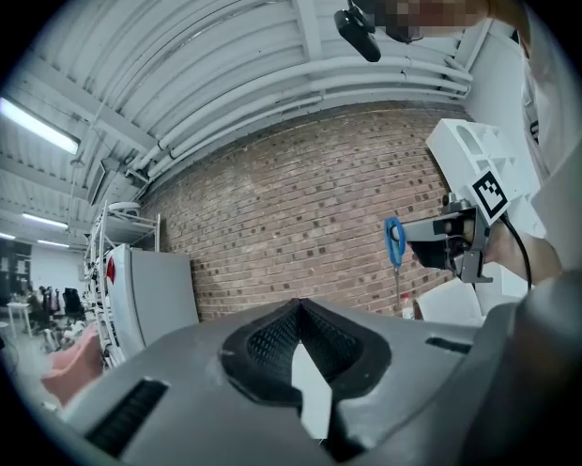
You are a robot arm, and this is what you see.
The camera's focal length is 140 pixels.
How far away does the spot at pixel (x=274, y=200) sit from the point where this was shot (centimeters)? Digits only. 101.1
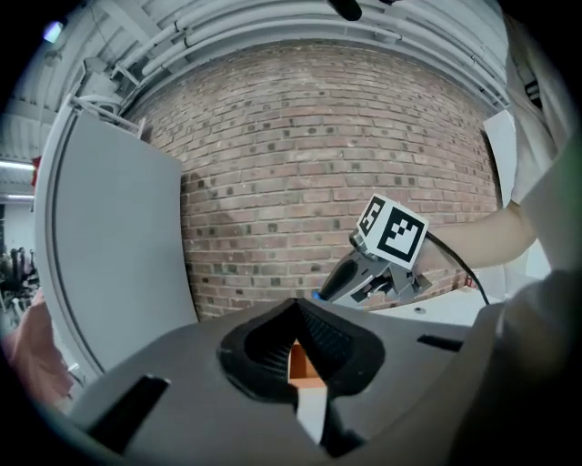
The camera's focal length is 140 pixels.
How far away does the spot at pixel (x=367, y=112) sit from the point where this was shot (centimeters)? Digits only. 48.8
